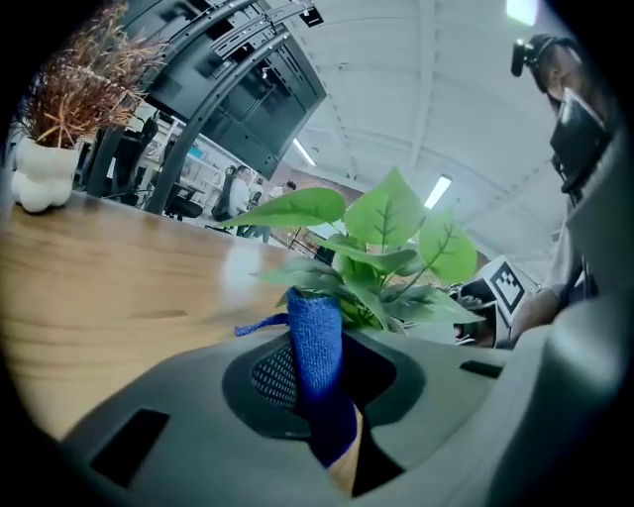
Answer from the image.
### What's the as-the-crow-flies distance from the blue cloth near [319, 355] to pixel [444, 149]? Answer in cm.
Straight line: 287.1 cm.

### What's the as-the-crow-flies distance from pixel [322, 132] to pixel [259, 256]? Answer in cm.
Straight line: 335.9 cm.

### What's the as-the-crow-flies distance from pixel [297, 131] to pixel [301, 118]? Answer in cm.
Straight line: 7.6 cm.

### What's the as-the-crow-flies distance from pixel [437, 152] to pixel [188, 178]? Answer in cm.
Straight line: 421.7 cm.

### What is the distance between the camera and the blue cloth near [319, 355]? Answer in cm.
Its depth is about 7.8 cm.

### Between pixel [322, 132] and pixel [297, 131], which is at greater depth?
Pixel [322, 132] is the farther one.

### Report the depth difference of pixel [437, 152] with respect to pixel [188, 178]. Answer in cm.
That's about -34.8 cm.

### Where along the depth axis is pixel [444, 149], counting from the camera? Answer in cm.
It's roughly 156.9 cm from the lens.

